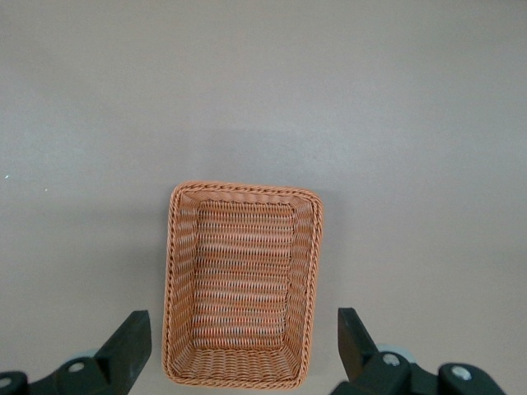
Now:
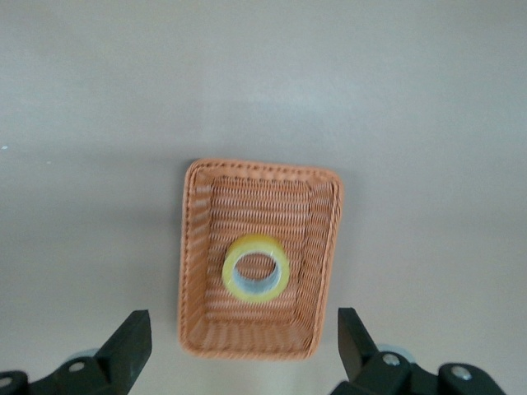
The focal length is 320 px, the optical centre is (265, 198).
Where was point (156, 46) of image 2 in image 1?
[147, 83]
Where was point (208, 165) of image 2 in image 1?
[192, 187]
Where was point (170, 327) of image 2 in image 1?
[156, 356]
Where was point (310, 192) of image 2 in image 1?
[293, 215]
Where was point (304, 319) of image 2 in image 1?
[292, 346]
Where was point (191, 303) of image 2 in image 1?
[176, 327]
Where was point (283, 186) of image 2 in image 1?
[267, 209]
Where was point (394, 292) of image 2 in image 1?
[386, 317]
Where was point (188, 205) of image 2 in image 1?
[173, 226]
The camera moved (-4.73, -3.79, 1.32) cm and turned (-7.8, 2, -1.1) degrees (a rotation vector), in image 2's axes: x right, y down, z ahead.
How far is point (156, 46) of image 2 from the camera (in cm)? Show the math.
Match in image 1: (147, 83)
Lens distortion: small
With the camera's turn undone = (147, 83) rotated by (7.8, -2, 1.1) degrees = (129, 26)
Shift in x = 129 - 156 = -27 px
Pixels from centre = 129 - 265 = -136 px
Depth = (focal length * move right - pixels from centre * move ahead) / shift = (320 * (-4.73) - (-136) * 1.32) / (-27) = (-1513.6 - (-179.52)) / (-27) = -1334.08 / (-27) = 49.4 cm
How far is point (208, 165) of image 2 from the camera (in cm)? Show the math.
Match in image 1: (192, 187)
Lens distortion: small
With the camera's turn undone = (192, 187) rotated by (7.8, -2, 1.1) degrees = (180, 141)
Shift in x = 180 - 208 = -28 px
Pixels from centre = 180 - 265 = -85 px
Depth = (focal length * move right - pixels from centre * move ahead) / shift = (320 * (-4.73) - (-85) * 1.32) / (-28) = (-1513.6 - (-112.2)) / (-28) = -1401.4 / (-28) = 50.1 cm
